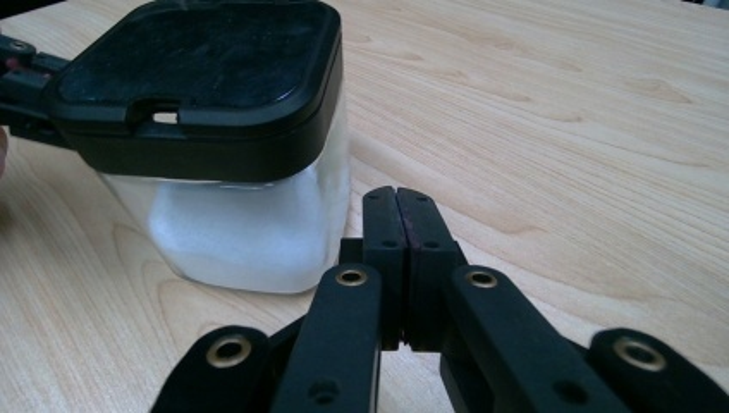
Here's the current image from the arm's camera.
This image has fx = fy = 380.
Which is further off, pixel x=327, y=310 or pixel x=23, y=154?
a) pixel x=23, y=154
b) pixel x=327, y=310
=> a)
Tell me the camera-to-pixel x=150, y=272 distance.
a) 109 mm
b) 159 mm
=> b)
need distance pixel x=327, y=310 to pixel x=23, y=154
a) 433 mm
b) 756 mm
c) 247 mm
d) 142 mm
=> c)
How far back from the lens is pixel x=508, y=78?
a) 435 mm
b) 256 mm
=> b)
